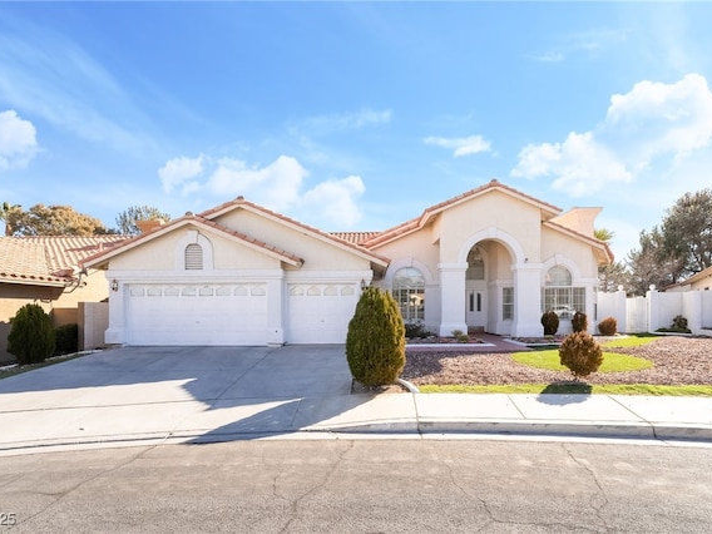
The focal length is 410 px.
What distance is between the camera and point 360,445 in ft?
19.8

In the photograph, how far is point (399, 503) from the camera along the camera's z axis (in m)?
4.33

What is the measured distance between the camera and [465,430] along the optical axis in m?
6.58

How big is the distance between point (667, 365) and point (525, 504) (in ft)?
30.4

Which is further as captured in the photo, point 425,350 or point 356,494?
point 425,350

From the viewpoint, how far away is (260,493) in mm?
4549

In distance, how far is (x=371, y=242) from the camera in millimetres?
18586

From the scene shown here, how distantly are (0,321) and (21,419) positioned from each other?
32.7ft

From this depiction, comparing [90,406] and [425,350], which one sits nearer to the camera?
[90,406]

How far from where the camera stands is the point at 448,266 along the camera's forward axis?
16975 millimetres

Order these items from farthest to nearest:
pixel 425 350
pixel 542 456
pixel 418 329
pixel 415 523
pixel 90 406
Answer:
pixel 418 329, pixel 425 350, pixel 90 406, pixel 542 456, pixel 415 523

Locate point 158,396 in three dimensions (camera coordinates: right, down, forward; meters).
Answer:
(-4.20, 2.76, 8.58)

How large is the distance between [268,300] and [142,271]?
4732mm

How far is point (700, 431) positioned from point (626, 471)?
2287 millimetres

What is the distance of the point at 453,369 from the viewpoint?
10.6 metres

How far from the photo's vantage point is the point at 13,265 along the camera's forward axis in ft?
51.1

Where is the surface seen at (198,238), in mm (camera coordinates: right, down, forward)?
(-5694, -1019, 14636)

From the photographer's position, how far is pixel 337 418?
278 inches

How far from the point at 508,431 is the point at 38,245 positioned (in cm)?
2279

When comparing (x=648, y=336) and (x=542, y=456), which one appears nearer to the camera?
(x=542, y=456)

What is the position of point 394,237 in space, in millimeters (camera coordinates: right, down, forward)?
(1718, -1330, 18502)

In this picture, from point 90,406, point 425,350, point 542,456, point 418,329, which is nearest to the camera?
point 542,456

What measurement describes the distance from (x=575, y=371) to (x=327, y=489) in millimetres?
6719
